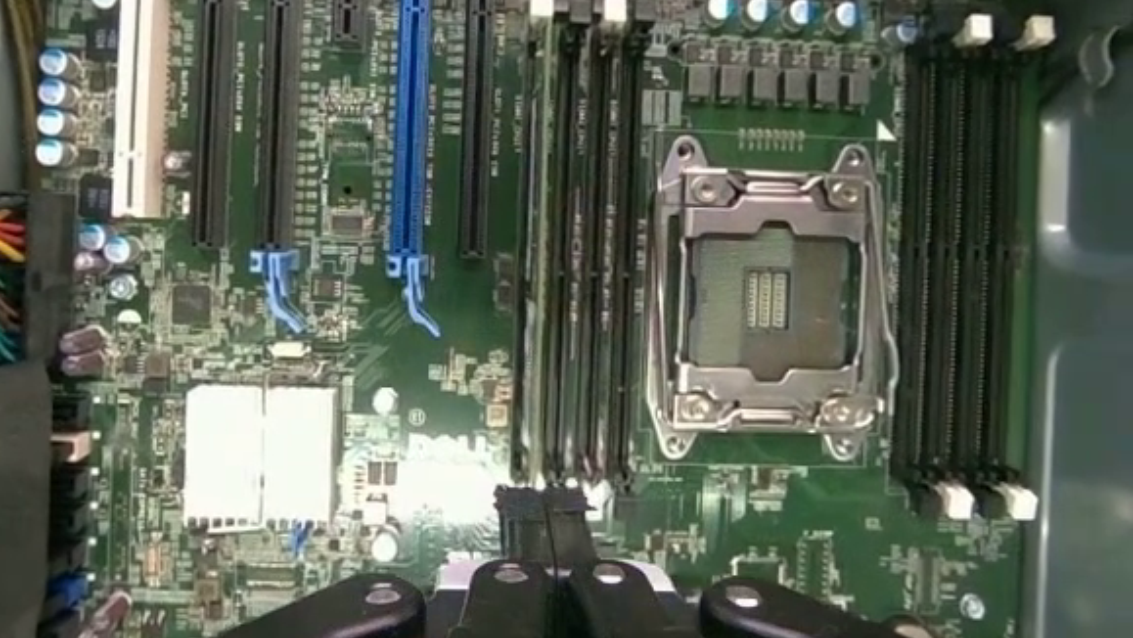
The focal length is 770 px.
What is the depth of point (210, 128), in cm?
24.0
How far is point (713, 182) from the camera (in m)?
0.246
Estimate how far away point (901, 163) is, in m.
0.254
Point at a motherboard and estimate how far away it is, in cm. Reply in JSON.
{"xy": [570, 161], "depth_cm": 24.7}
